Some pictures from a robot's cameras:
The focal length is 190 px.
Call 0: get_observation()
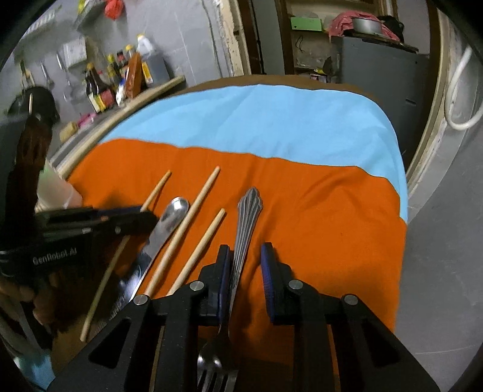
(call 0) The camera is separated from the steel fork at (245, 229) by 13 centimeters.
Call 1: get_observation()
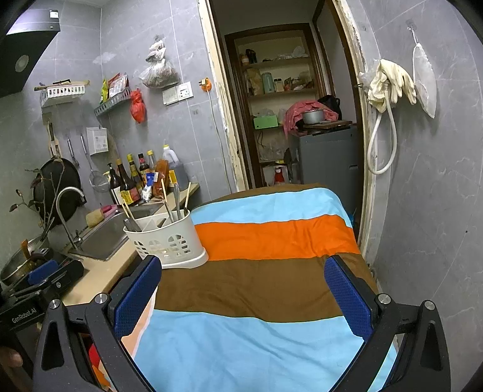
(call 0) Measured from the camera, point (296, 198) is 14 centimeters away.
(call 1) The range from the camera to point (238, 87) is 187 centimeters.
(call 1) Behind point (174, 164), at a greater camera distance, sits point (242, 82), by 93 centimeters.
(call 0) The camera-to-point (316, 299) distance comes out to 7 centimeters.
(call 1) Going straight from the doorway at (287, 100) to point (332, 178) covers 119 centimeters.
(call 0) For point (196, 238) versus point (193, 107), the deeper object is point (193, 107).
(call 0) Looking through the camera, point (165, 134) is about 23 centimeters away.
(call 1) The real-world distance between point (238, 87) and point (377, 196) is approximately 173 centimeters.
